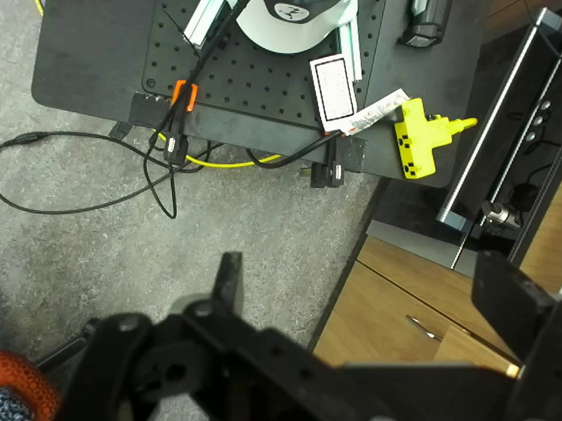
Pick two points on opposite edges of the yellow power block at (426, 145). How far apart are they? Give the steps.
Physical size: about 9.7 cm
Edges: (415, 178), (438, 115)
Size in pixels = sqrt((438 - 415)^2 + (178 - 115)^2) = 67 px
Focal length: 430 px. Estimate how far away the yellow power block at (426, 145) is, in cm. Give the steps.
Depth = focal length * physical size / size in pixels = 430 * 9.7 / 67 = 62.3 cm
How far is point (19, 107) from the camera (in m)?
1.284
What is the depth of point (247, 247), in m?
1.390
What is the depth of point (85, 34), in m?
0.583
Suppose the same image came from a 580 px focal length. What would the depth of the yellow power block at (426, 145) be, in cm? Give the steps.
Depth = focal length * physical size / size in pixels = 580 * 9.7 / 67 = 84.0 cm
